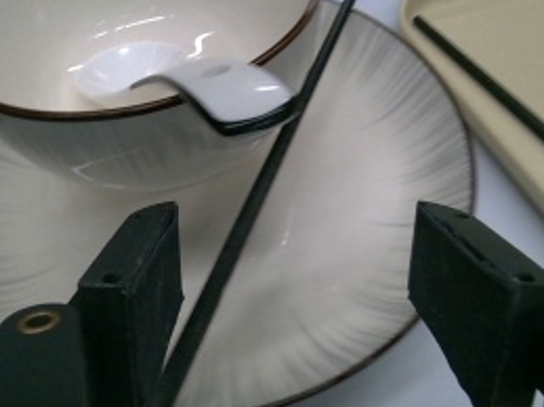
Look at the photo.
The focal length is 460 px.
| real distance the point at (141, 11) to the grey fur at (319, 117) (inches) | No grey fur visible. |
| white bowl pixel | (122, 22) |
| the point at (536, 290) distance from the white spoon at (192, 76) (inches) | 2.9 |
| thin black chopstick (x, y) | (257, 181) |
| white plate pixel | (351, 273) |
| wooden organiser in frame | No. |
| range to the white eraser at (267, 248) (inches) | Not in the image. |
